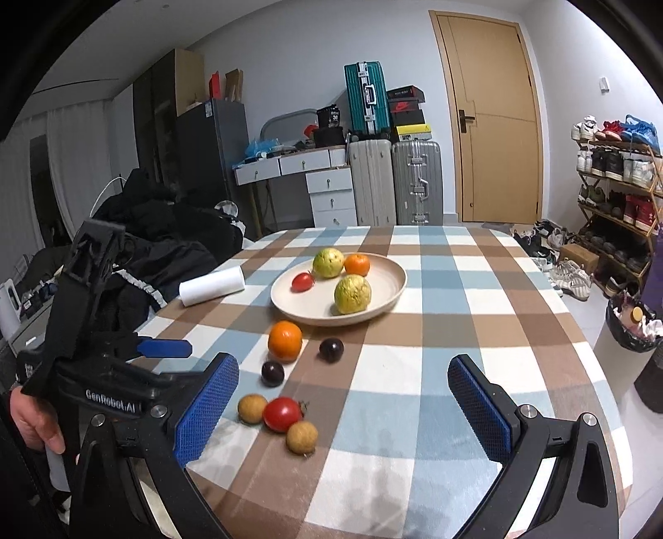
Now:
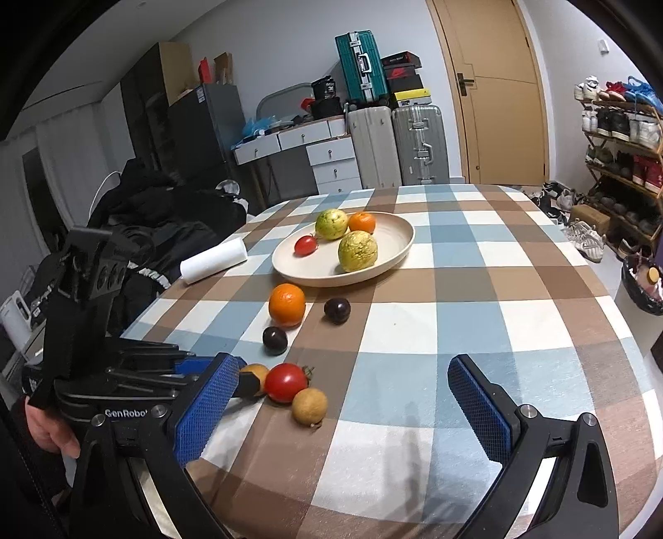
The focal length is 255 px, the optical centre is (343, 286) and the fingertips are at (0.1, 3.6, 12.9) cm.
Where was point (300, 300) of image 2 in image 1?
[297, 338]
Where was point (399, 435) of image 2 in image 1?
[384, 465]
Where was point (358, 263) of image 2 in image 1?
[353, 306]
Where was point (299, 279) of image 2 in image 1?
[296, 316]
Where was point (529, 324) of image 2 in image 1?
[507, 369]
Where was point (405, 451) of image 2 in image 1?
[389, 478]
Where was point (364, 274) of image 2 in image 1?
[358, 317]
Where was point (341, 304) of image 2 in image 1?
[335, 344]
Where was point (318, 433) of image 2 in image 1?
[311, 460]
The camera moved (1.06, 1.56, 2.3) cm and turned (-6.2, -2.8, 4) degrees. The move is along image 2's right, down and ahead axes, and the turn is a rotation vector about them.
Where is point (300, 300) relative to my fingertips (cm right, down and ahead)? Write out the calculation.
Match in image 1: (297, 338)
Lens distortion: small
With the camera's turn undone = (297, 338) rotated by (6.2, 2.8, -4) degrees = (313, 312)
Disparity in x = 313 - 300 = 13 px
Pixels from centre = 313 - 343 = -30 px
Depth = (focal length * move right - pixels from centre * move ahead) / disparity = (255 * 1.06 - (-30) * 2.3) / 13 = (270.3 - (-69)) / 13 = 339.3 / 13 = 26.1 cm
Right of the camera = (x - centre x) * depth / focal length = (300 - 343) * 26.1 / 255 = -4.4 cm
Down from the camera = (y - centre y) * depth / focal length = (300 - 286) * 26.1 / 255 = 1.4 cm
From the fingertips = (right, down, depth) - fingertips = (-4.4, 1.4, 26.1) - (0.1, 3.6, 12.9) = (-4.5, -2.2, 13.2) cm
Between the fingers? no
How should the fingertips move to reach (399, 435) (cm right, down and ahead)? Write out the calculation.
Match in image 1: (384, 465)
Lens distortion: too large to triangulate
Depth by eye ~ 15.0 cm
Right of the camera ~ 3.9 cm
Down from the camera ~ 10.3 cm
From the fingertips = (right, down, depth) - fingertips = (3.9, 10.3, 15.0) - (0.1, 3.6, 12.9) = (3.8, 6.7, 2.1) cm
Between the fingers? no
